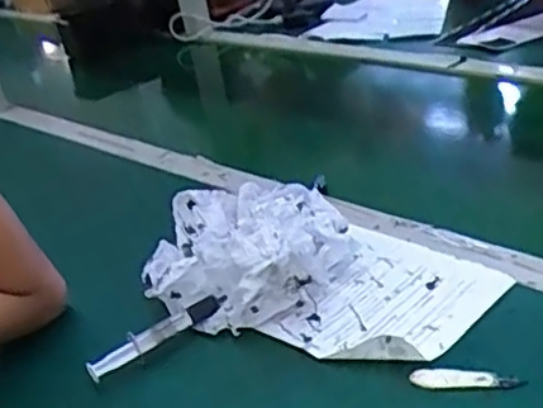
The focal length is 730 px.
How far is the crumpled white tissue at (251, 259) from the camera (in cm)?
65.6
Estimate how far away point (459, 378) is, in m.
0.513
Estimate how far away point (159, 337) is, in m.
0.581
